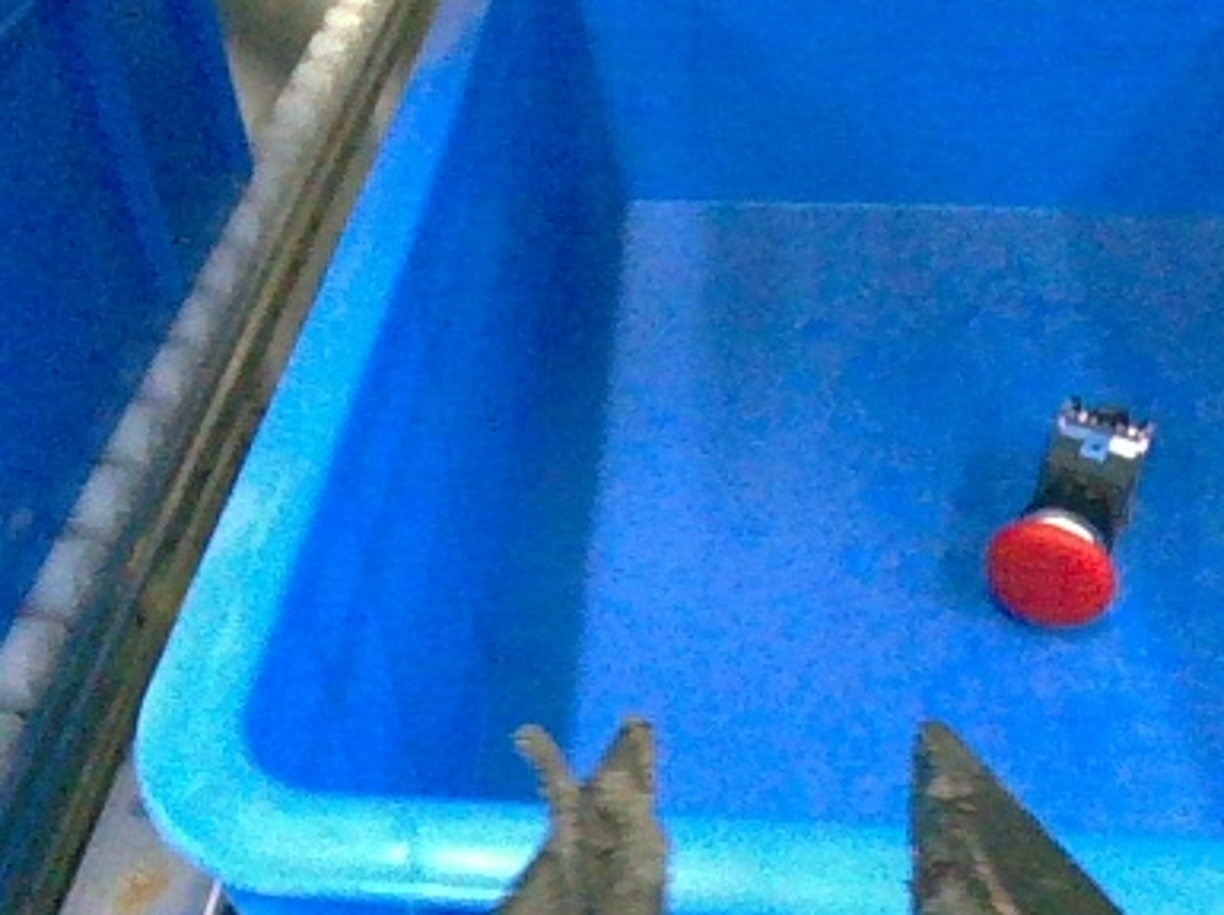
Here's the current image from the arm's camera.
Looking at the picture, what's the actual width of the red button at (1047, 573)? Roughly is fine.

Approx. 38 millimetres

What's the depth to the red button at (1047, 573)? Roughly is fine.

Approx. 387 millimetres

